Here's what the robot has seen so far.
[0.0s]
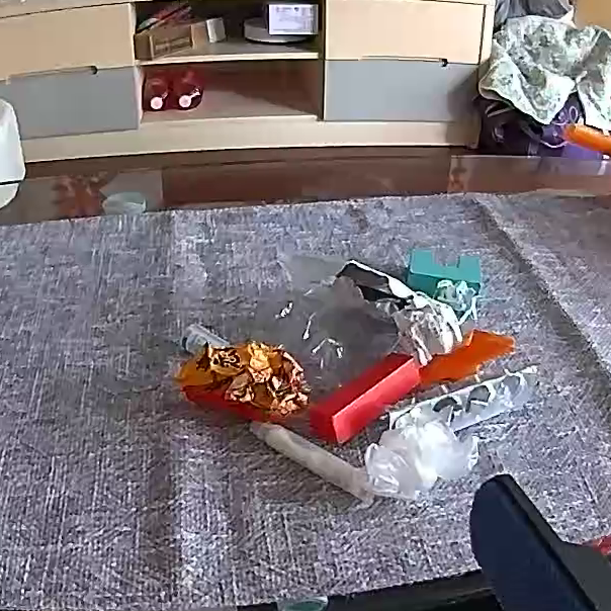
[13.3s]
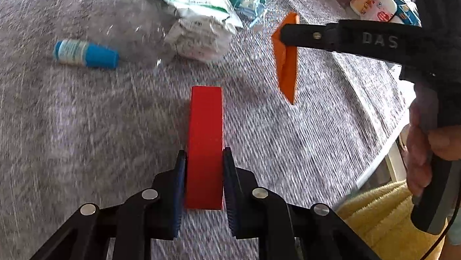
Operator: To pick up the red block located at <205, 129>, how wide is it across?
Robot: Roughly 20 millimeters
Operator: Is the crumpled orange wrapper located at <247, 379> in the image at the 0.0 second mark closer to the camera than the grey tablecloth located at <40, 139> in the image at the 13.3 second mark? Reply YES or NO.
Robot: NO
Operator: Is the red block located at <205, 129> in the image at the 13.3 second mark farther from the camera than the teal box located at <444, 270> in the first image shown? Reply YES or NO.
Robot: NO
